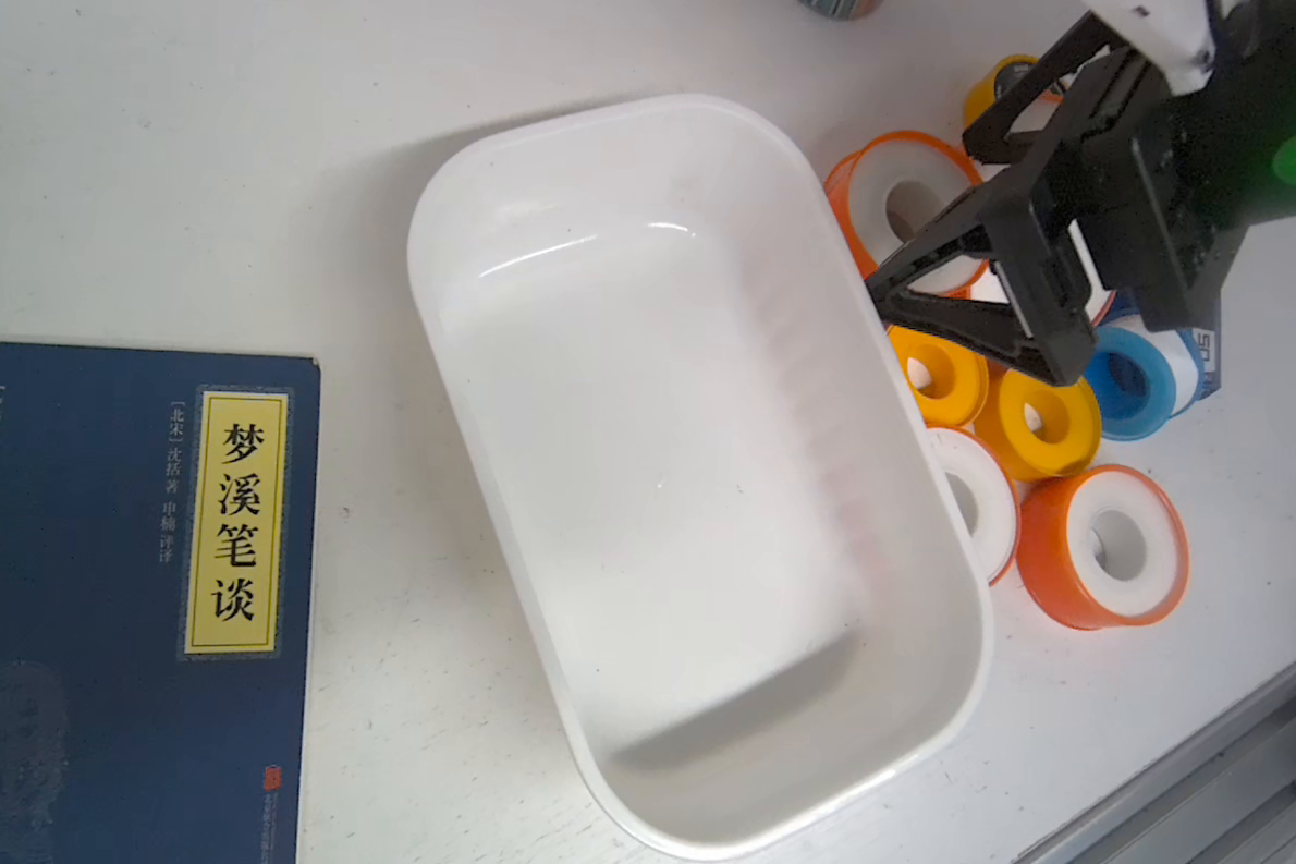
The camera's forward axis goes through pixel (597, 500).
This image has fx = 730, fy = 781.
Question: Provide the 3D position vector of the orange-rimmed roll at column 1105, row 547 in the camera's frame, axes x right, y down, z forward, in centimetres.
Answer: (24.5, 2.1, 34.7)

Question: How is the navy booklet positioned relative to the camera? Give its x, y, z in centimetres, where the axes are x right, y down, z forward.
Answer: (-16.7, 7.5, 24.8)

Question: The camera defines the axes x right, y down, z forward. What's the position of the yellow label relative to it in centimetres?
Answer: (-12.9, 2.4, 26.7)

